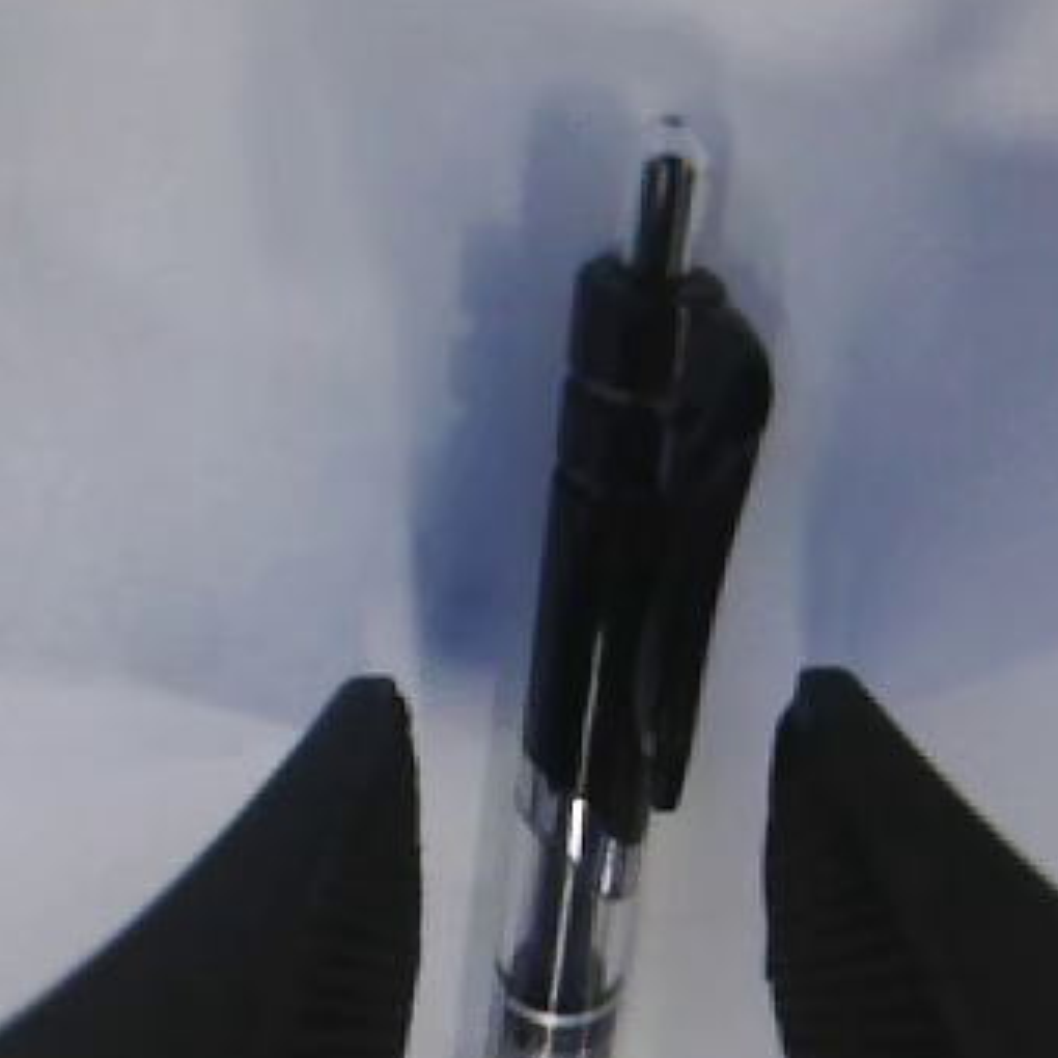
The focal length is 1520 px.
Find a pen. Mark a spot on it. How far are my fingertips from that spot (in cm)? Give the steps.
Where the fingertips would meet: pixel (581, 717), depth ≈ 12.1 cm
Pen: pixel (664, 412), depth ≈ 11.4 cm
Forward = object depth − fingertip depth = 11.4 − 12.1 = -0.7 cm
Right of the fingertips ≈ 0.6 cm
Down from the fingertips ≈ -2.4 cm
Total distance = √(forward² + right² + down²) = √((-0.7)² + 0.6² + (-2.4)²) = 2.6 cm
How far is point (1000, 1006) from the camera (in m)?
0.074
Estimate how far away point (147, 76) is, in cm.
11.5
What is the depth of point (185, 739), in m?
0.139
